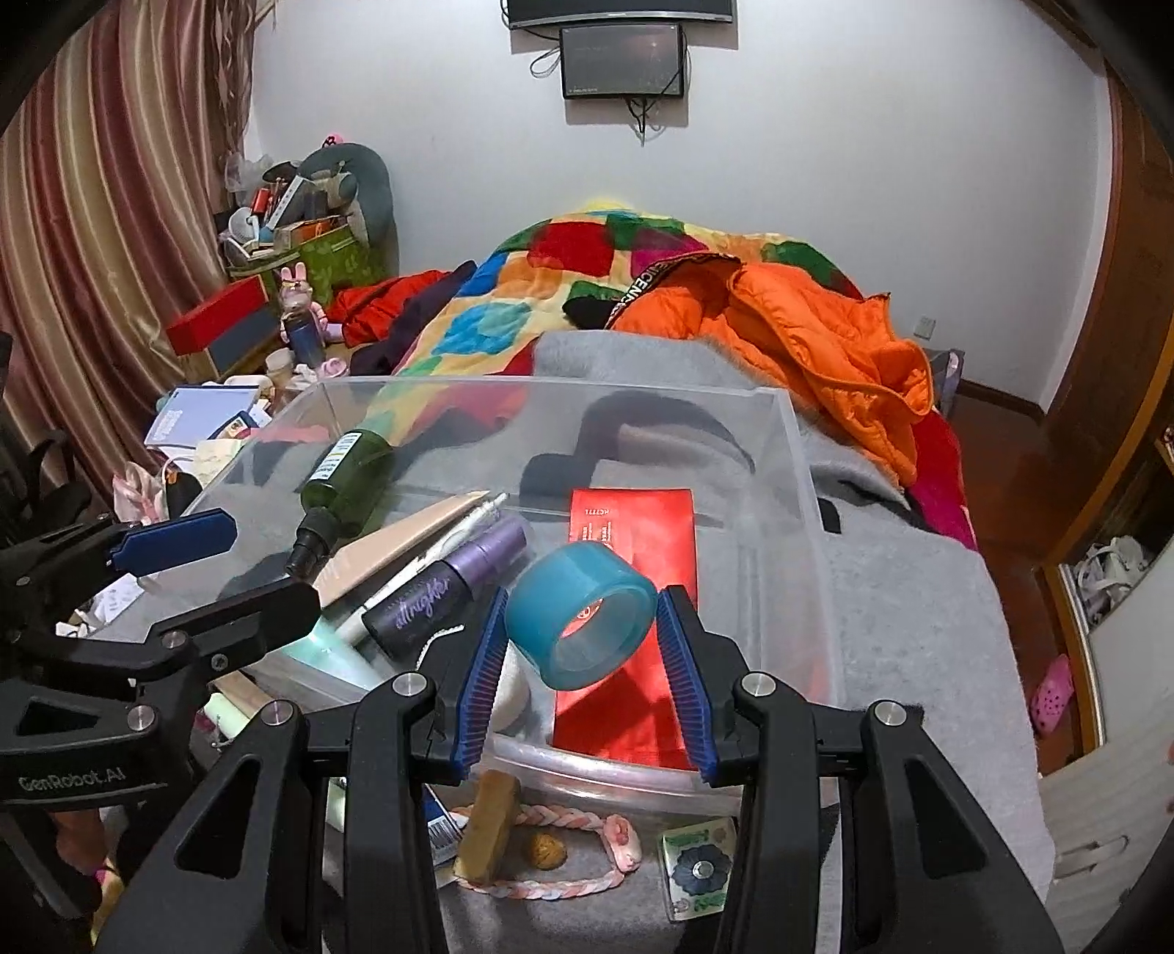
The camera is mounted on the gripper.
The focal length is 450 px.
Judging by the image, which way, down or up, should the tan rectangular eraser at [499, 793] go to reach the teal translucent tape roll? Answer: up
Would you say the teal translucent tape roll is wider than 2 centimeters? Answer: yep
